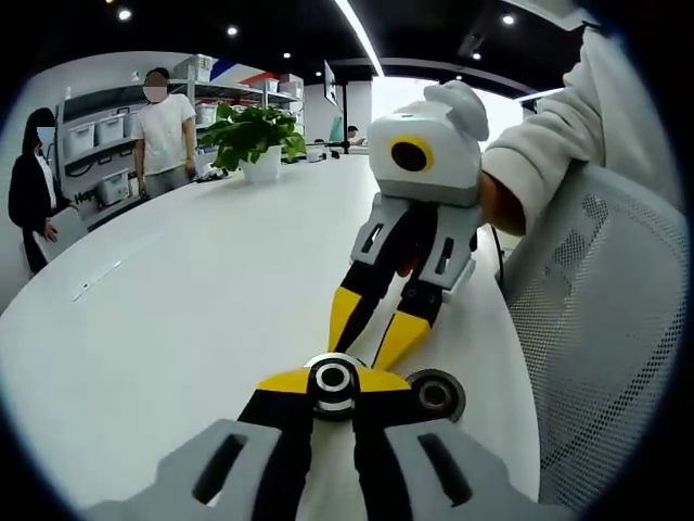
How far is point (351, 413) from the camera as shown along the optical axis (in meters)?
0.110

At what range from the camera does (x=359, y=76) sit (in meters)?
4.093

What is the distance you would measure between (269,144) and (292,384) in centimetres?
73.3

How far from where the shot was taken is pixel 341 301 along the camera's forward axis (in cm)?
15.6

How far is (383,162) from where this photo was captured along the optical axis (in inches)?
5.50

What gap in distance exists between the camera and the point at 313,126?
15.965 ft

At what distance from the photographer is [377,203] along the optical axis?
181 millimetres

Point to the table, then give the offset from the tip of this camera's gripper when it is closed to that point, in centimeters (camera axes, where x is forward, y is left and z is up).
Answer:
[228,261], offset (15.7, 15.0, 6.4)

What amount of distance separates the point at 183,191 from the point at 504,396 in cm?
109.9

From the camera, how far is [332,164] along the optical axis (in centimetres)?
108.4

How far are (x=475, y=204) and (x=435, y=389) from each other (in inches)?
4.88

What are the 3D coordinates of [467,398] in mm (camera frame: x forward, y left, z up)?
(117, -84, -89)

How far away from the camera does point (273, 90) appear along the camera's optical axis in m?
2.781

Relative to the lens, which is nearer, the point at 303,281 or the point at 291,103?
the point at 303,281

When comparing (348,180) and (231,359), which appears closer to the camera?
(231,359)

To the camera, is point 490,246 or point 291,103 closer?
point 490,246

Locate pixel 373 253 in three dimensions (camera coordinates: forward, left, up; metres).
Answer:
(0.163, -0.023, 0.008)

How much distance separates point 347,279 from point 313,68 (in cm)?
560.8
